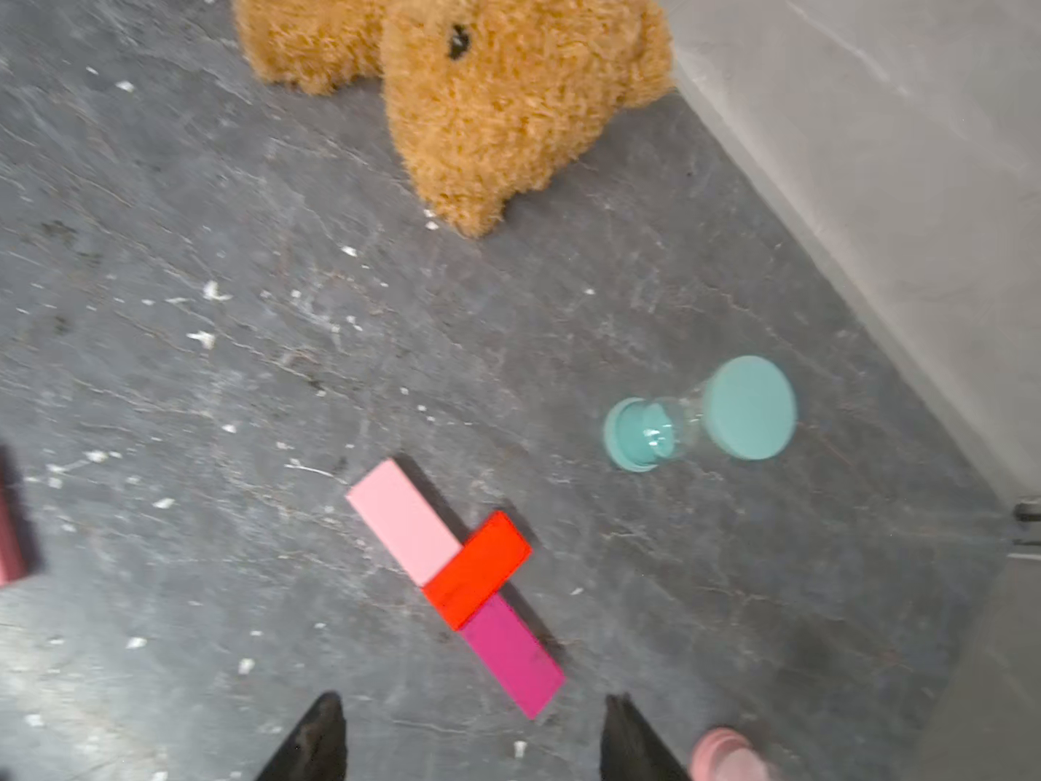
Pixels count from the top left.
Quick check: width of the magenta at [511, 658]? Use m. 0.029 metres
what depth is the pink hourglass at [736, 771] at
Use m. 0.279 metres
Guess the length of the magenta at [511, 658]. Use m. 0.060 metres
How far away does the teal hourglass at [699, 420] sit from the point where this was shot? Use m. 0.229 metres
